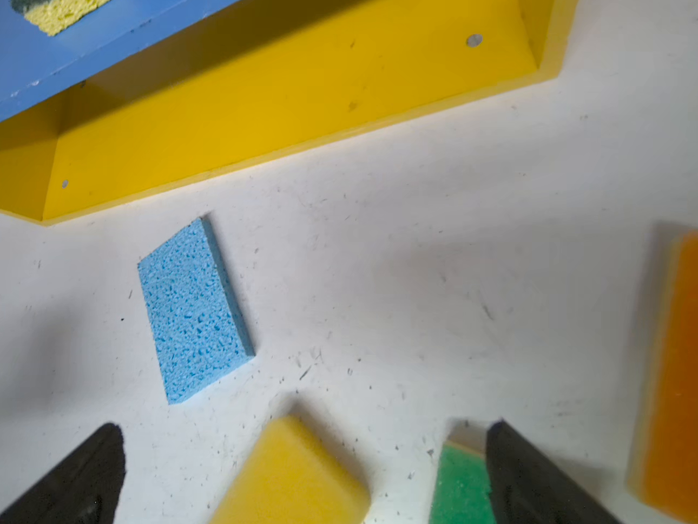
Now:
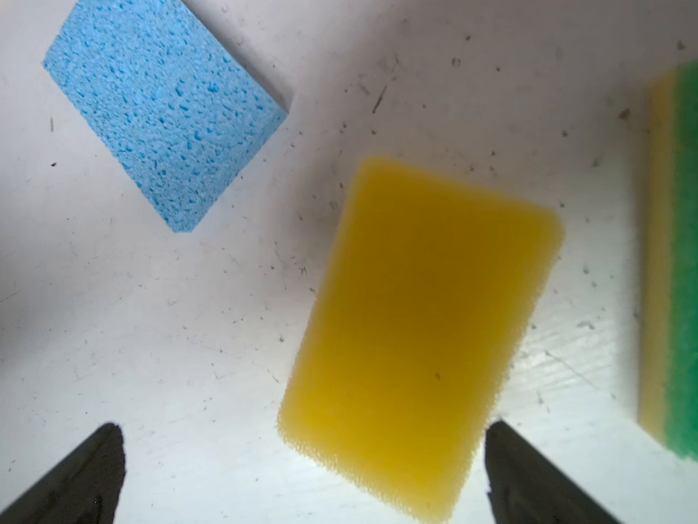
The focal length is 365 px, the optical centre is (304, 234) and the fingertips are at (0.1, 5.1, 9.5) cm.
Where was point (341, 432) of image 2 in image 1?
out of view
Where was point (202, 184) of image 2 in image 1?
[192, 383]
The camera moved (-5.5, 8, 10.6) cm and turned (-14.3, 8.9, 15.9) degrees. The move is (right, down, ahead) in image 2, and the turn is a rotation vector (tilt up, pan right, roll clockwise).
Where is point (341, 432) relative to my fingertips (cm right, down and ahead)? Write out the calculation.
In image 1: out of view, so can't triangulate
Depth ≈ 13.9 cm
Right of the camera ≈ 1.4 cm
Down from the camera ≈ 7.0 cm
From the fingertips = (right, down, depth) - fingertips = (1.4, 7.0, 13.9) - (0.1, 5.1, 9.5) = (1.3, 1.9, 4.4) cm
Between the fingers? no
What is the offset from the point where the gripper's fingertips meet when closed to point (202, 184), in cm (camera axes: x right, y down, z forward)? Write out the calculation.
In image 1: (192, 383)
Lens distortion: small, but non-square pixels can throw off triangulation
Depth ≈ 16.7 cm
Right of the camera ≈ -4.7 cm
Down from the camera ≈ -2.1 cm
From the fingertips = (right, down, depth) - fingertips = (-4.7, -2.1, 16.7) - (0.1, 5.1, 9.5) = (-4.8, -7.2, 7.2) cm
Between the fingers? no
